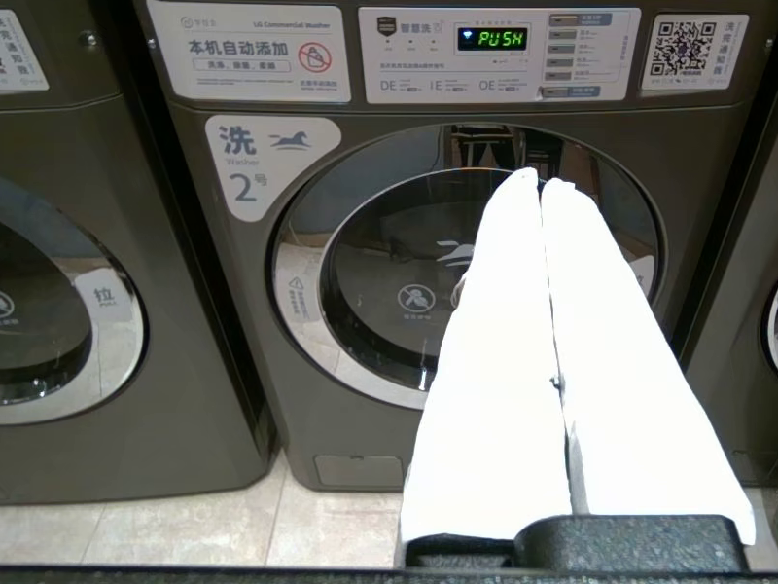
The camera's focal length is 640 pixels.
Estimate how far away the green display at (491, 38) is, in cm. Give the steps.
Real size ≈ 7.0 cm
Endpoints: (458, 38), (527, 38)
Size in pixels = 527 - 458 = 69 px
Depth = focal length * real size / size in pixels = 640 * 7.0 / 69 = 64.9 cm
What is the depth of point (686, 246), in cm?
87.2
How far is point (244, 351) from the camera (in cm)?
109.2
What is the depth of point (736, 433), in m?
1.13
